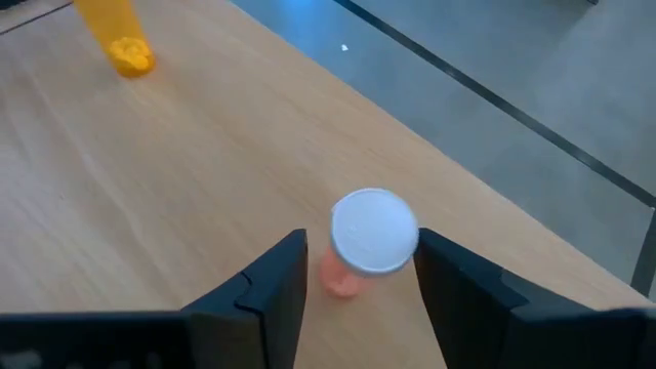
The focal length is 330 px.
(1) Would `dist(the orange bottle at (113,39)) < dist(the white cap at (374,229))` evaluate to true, with dist measured from the camera?
Solution: No.
(2) After a quarter turn clockwise, is the white cap at (374,229) above or below the orange bottle at (113,39)?
Solution: Below.
(3) Sorting items by how far they are from the camera, closest first, does the orange bottle at (113,39) come after the white cap at (374,229)?
Solution: Yes.
(4) Looking at a see-through print of this image from the printed side, is the white cap at (374,229) to the right or left of the orange bottle at (113,39)?
Solution: Right.
